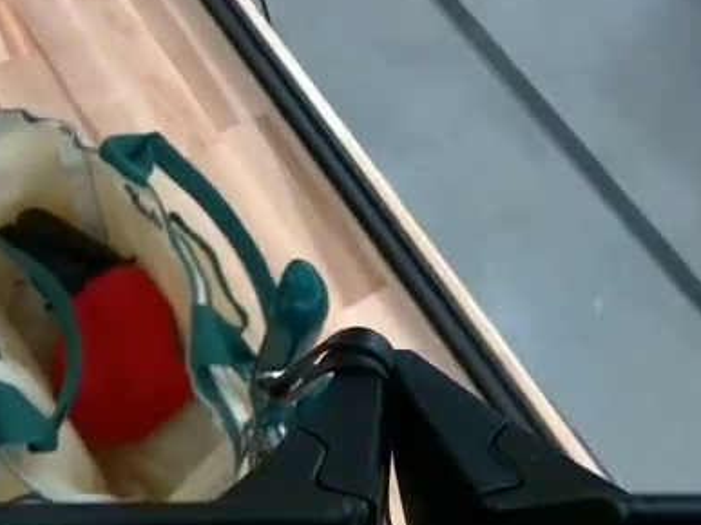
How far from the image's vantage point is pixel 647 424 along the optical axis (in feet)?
4.619

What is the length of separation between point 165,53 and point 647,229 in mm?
1523

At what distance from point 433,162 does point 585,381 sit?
674 millimetres

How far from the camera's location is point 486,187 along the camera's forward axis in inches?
62.59

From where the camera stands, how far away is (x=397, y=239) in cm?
45.0

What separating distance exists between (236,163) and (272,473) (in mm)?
411

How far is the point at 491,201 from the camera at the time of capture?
5.168 feet

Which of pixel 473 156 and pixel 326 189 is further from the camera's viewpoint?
pixel 473 156

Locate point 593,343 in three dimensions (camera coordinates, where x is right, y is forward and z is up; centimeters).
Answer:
(60.4, 146.7, -20.1)

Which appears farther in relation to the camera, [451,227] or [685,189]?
[685,189]

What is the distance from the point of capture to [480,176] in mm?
1601

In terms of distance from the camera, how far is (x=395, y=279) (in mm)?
456

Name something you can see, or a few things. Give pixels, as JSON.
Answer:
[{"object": "bag", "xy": [238, 236]}]

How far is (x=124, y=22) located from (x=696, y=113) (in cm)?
190.4

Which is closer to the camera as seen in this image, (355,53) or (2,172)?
(2,172)

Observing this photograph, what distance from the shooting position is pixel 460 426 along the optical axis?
74mm

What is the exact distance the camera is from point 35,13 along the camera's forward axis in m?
0.469

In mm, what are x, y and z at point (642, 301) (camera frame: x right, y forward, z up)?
(765, 1547, -103)
